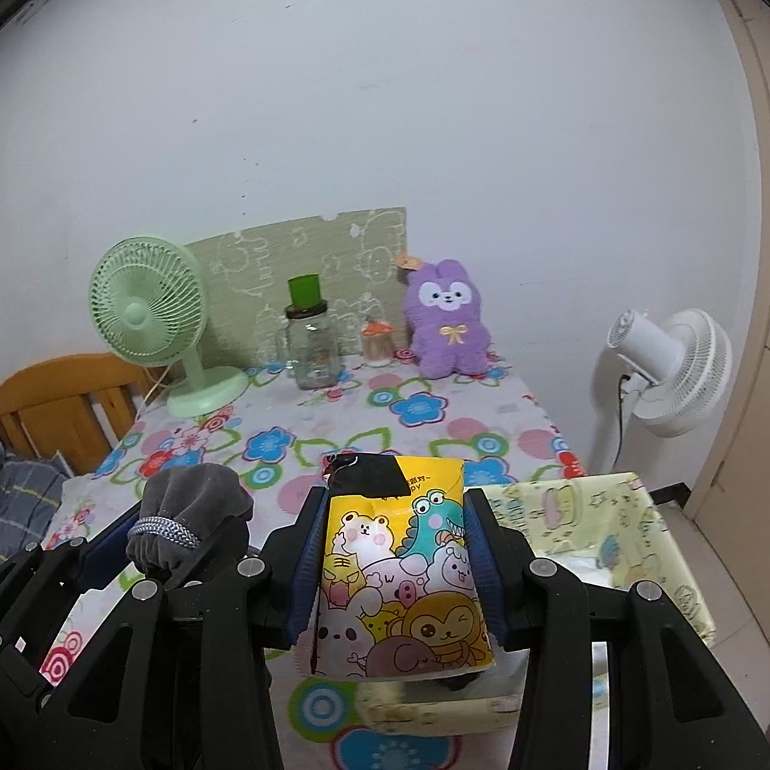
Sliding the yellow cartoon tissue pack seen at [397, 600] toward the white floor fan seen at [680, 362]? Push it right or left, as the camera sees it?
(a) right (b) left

(a)

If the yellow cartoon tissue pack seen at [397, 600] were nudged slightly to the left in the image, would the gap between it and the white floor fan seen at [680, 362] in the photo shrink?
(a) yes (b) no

(b)

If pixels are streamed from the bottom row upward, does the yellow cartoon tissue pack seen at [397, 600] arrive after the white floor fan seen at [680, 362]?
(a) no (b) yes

(a)

